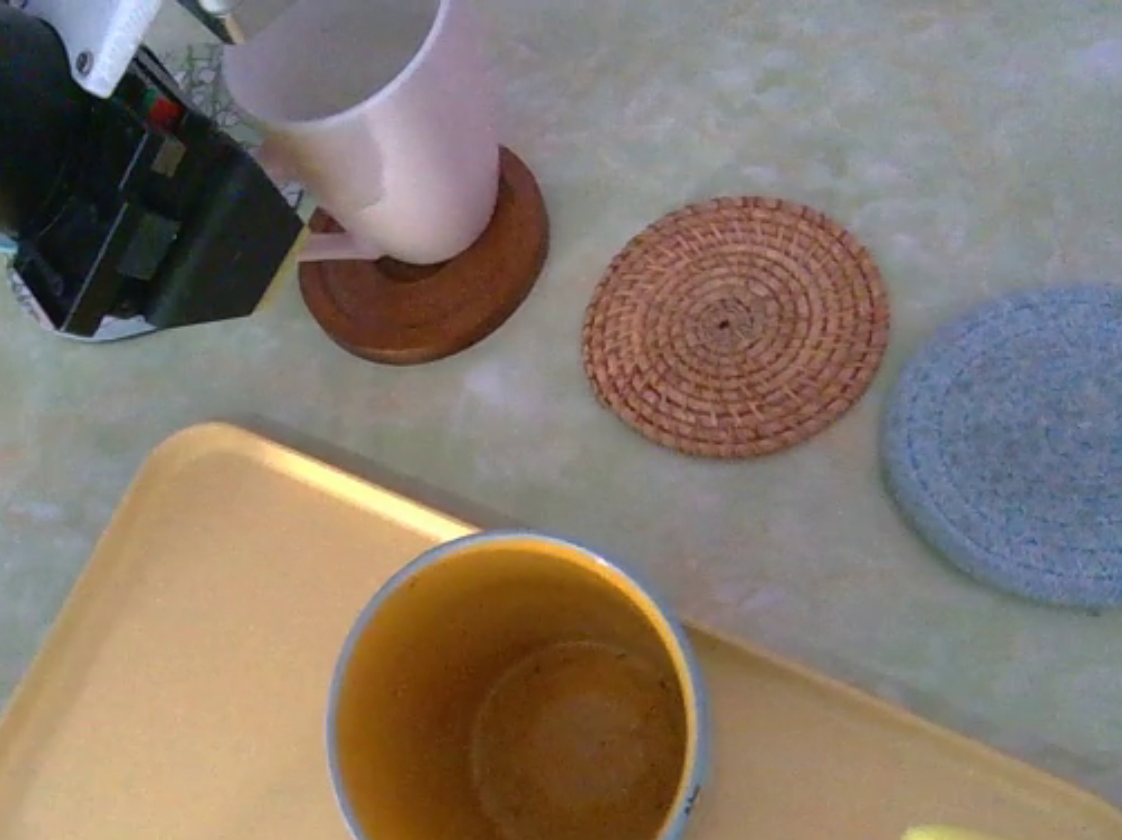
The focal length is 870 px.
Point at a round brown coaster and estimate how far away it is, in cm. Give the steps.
Position in the image: (738, 318)
Edges: (584, 327), (888, 327)
Size in the image = 888 - 584 = 304 px
True size ~ 10.7 cm
Depth = focal length * true size / size in the image = 870 * 10.7 / 304 = 30.6 cm
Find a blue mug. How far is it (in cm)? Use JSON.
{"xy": [515, 736], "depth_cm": 29.2}
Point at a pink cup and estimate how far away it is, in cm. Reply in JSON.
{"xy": [360, 110], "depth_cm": 26.4}
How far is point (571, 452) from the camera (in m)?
0.329
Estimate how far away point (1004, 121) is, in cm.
31.5
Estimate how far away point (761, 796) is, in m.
0.270
